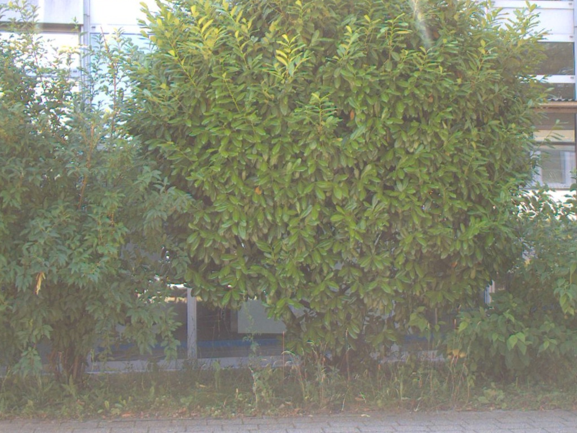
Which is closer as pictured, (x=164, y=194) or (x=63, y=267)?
(x=63, y=267)

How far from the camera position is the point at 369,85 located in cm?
641

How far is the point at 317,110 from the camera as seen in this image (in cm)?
642

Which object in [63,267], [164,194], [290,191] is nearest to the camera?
[63,267]

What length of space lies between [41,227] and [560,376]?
4535 mm

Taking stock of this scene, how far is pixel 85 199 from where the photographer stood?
6.99 metres

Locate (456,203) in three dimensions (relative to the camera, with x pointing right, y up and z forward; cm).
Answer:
(125, 9, 676)

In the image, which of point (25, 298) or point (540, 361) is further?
point (540, 361)

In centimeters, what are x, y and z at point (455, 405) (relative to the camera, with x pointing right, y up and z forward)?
(124, -133, 675)

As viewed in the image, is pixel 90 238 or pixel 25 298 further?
pixel 25 298

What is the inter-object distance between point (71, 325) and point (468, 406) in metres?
3.06

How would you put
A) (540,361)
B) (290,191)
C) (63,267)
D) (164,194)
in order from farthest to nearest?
(540,361) → (164,194) → (290,191) → (63,267)

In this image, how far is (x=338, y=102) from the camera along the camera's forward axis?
6615 mm

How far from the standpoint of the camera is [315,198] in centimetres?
662

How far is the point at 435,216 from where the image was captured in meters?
6.78

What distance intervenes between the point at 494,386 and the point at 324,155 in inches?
93.7

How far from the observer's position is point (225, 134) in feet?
21.6

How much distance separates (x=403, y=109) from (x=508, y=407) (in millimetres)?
2244

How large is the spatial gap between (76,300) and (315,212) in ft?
5.82

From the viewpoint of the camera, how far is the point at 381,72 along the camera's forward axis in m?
6.53

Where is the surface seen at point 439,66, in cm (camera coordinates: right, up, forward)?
(110, 104, 660)

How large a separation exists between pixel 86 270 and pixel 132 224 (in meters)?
0.65

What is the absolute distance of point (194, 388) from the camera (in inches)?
287
